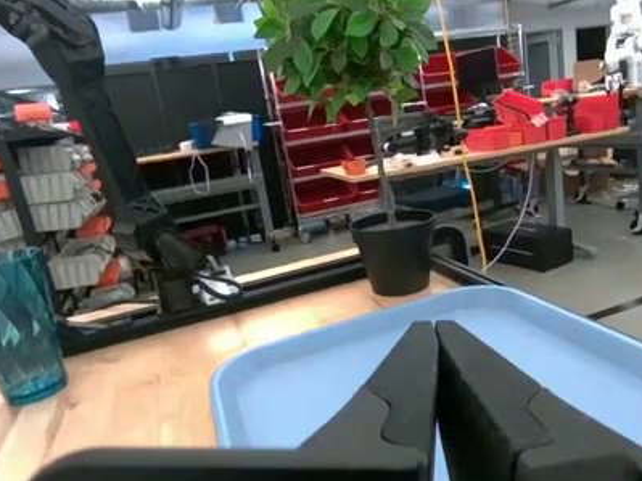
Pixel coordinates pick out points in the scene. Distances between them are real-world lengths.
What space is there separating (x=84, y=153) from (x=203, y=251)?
82.51 inches

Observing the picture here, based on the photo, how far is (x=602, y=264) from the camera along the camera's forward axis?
8.350ft

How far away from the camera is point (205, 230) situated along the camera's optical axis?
3729 millimetres

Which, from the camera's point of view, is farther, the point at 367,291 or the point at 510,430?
the point at 367,291

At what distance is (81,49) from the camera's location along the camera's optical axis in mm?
636

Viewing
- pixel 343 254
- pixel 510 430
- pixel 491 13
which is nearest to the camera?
pixel 510 430

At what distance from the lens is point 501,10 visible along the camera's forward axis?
471.5cm

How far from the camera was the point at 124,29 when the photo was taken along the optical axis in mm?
4696

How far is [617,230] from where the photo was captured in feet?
9.87

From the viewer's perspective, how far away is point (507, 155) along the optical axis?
239.0 cm

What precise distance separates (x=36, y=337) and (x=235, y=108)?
3.31 m

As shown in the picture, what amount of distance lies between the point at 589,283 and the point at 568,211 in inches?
57.18

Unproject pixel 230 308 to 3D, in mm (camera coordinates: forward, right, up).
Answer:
(731, -121, -93)

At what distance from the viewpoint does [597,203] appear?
368.7 cm

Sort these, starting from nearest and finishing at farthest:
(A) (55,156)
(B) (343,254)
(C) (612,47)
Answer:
(B) (343,254) < (A) (55,156) < (C) (612,47)

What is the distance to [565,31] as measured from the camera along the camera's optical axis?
4759 millimetres

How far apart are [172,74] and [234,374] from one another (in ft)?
11.47

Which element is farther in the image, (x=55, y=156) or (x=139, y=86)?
(x=139, y=86)

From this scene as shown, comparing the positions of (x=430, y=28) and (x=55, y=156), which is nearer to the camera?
(x=430, y=28)

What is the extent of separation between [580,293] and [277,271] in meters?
1.93

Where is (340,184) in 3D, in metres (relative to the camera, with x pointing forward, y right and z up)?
(3.732, 0.149, 0.398)

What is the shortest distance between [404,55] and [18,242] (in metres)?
2.21

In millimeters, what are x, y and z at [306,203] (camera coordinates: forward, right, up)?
(3726, -89, 259)
